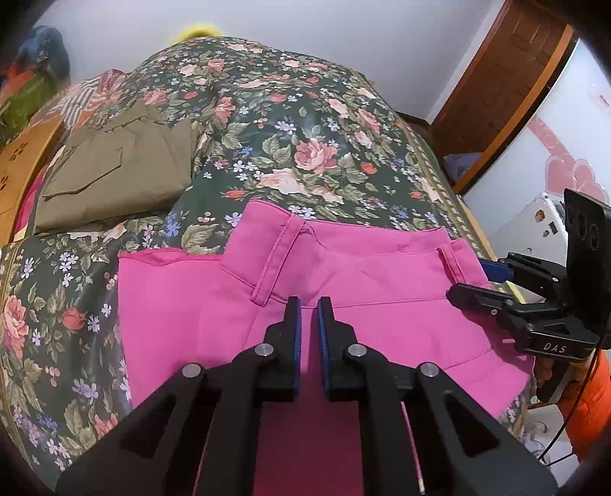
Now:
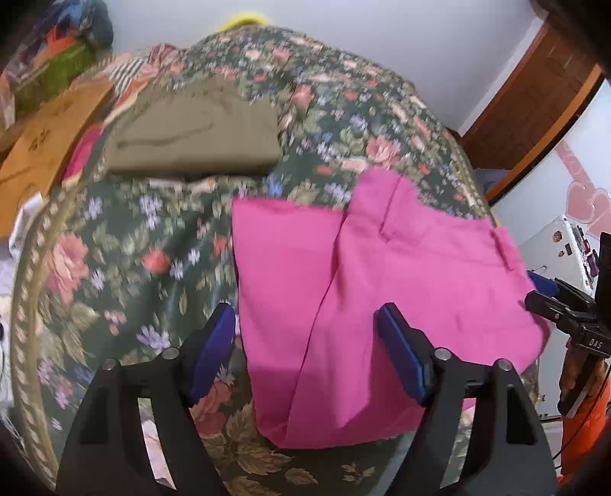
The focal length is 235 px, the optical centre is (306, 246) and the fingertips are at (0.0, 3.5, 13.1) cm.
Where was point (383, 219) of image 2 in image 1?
[257, 277]
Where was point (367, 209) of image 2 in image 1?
[238, 264]
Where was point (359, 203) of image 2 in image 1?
[230, 256]
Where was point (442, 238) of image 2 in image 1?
[356, 280]
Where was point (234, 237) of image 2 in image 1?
[119, 296]
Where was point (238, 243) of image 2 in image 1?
[120, 304]
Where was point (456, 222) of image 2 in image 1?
[392, 242]
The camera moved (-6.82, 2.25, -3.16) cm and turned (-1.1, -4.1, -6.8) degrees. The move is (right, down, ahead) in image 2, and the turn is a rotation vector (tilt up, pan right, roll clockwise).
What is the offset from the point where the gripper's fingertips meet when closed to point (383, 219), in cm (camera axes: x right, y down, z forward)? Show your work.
Same point in image 1: (257, 277)
Lens distortion: small
Corrected for the turn = (257, 277) rotated by (1.1, 4.1, 6.8) degrees = (271, 267)
Disparity in x = 271 − 383 = -112 px
Pixels from centre = 271 − 306 = -35 px
Depth = (focal length × move right − pixels from centre × move ahead) / disparity = (235 × (-6.82) − (-35) × (-3.16)) / (-112) = (-1602.7 − 110.6) / (-112) = -1713.3 / (-112) = 15.3 cm
Right of the camera ≈ 5.2 cm
Down from the camera ≈ -1.8 cm
From the fingertips = (right, down, depth) − fingertips = (5.2, -1.8, 15.3) − (0.0, 3.5, 13.1) = (5.2, -5.3, 2.2) cm
Between the fingers? no
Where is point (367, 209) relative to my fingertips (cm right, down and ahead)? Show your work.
Same point in image 1: (238, 264)
Lens distortion: small
Corrected for the turn = (238, 264) rotated by (1.1, 4.1, 6.8) degrees = (255, 252)
Disparity in x = 255 − 367 = -112 px
Pixels from centre = 255 − 306 = -51 px
Depth = (focal length × move right − pixels from centre × move ahead) / disparity = (235 × (-6.82) − (-51) × (-3.16)) / (-112) = (-1602.7 − 161.16) / (-112) = -1763.86 / (-112) = 15.7 cm
Right of the camera = (x − centre x) × depth / focal length = (367 − 306) × 15.7 / 235 = 4.1 cm
Down from the camera = (y − centre y) × depth / focal length = (209 − 246) × 15.7 / 235 = -2.5 cm
From the fingertips = (right, down, depth) − fingertips = (4.1, -2.5, 15.7) − (0.0, 3.5, 13.1) = (4.1, -6.0, 2.6) cm
Between the fingers? no
